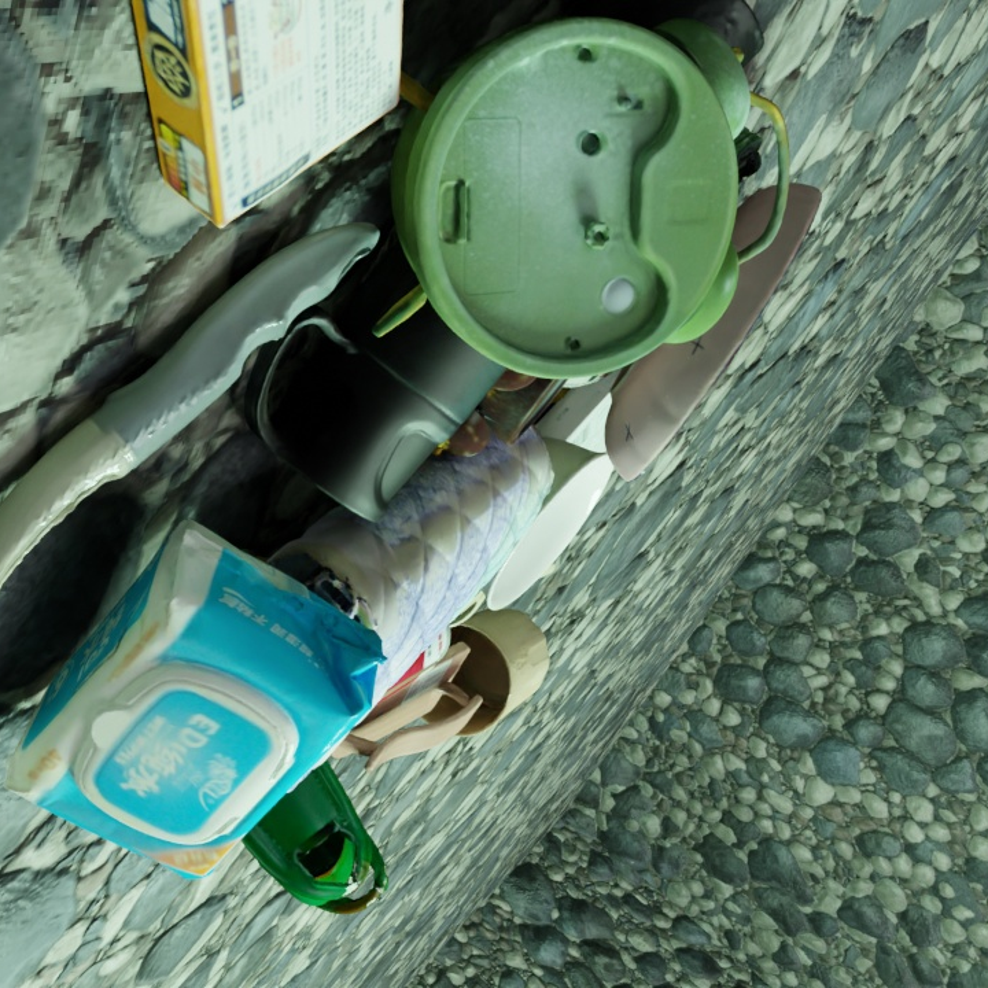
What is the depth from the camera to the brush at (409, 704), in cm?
84.1
